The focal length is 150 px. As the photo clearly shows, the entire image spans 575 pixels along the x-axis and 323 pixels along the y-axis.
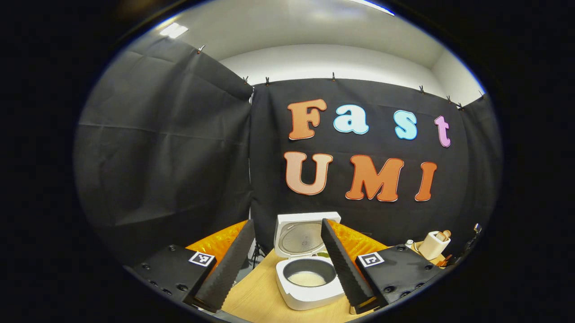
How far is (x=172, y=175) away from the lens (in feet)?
1.630

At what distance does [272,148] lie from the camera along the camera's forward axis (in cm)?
103.5

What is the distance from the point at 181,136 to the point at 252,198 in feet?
2.447

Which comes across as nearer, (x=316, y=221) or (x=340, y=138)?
(x=316, y=221)

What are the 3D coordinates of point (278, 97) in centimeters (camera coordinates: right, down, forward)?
(-7.7, -55.4, 100.2)

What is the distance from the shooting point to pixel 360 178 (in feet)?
2.579

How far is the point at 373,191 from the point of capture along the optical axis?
753mm

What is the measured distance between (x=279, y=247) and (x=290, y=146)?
0.702 m

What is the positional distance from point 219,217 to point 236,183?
29.5 centimetres

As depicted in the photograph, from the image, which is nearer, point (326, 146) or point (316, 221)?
point (316, 221)

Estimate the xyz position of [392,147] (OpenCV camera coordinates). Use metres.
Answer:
(0.655, -0.096, 0.727)

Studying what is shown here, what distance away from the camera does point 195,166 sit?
628 millimetres

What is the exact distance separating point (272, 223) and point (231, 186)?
0.453m

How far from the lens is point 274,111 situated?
1020 millimetres

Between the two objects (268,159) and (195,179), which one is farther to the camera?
(268,159)

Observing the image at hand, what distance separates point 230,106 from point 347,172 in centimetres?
91.1

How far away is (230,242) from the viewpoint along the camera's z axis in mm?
94

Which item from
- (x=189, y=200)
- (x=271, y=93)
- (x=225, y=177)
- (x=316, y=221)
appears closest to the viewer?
(x=316, y=221)

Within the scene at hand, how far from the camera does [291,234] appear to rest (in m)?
0.445

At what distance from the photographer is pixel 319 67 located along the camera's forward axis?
0.902 metres

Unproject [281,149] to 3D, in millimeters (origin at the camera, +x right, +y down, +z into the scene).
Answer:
(-48, -95, 992)

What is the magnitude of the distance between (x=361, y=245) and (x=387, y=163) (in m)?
0.854

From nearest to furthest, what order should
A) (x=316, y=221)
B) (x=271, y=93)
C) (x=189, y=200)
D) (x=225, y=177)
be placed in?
(x=316, y=221), (x=189, y=200), (x=225, y=177), (x=271, y=93)
